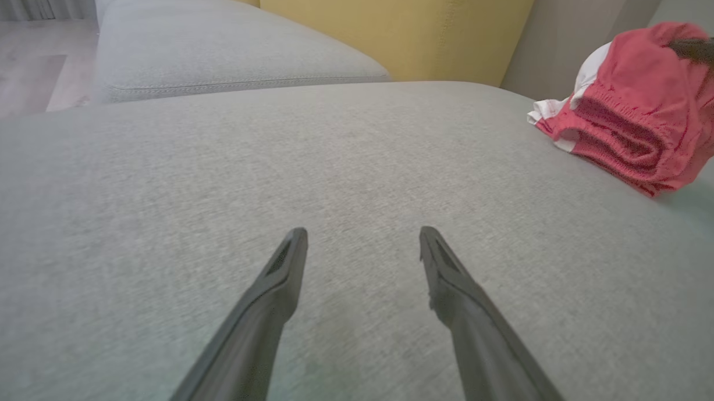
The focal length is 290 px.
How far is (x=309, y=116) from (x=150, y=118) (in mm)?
122

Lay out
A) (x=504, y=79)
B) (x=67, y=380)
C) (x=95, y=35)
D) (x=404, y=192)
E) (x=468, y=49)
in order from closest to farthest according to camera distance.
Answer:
(x=67, y=380) < (x=404, y=192) < (x=468, y=49) < (x=504, y=79) < (x=95, y=35)

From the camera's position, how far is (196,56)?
474mm

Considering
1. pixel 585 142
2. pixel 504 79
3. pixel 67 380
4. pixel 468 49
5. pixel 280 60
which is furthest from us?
pixel 504 79

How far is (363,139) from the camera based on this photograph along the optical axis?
22.7 centimetres

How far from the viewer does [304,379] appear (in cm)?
9.2

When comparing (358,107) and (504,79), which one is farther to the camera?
(504,79)

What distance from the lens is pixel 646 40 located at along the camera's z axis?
0.840 feet

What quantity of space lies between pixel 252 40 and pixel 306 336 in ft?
2.007

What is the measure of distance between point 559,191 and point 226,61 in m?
0.514

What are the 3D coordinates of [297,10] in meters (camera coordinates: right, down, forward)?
(-0.216, -0.698, 1.060)

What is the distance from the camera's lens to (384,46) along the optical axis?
728 millimetres

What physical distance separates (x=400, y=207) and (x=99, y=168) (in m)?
0.171

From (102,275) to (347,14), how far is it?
2.983 feet

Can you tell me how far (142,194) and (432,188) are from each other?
165 mm

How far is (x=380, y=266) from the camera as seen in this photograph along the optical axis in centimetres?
13.1

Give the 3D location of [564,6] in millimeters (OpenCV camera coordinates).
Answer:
(487, -457, 652)

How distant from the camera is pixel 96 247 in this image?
4.56 inches

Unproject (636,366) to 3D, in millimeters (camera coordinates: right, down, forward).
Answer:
(129, 76, 118)

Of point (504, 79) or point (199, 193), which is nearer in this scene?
point (199, 193)

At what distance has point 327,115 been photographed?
10.17 inches

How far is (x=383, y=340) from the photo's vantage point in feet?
0.346

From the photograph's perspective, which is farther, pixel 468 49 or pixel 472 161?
pixel 468 49
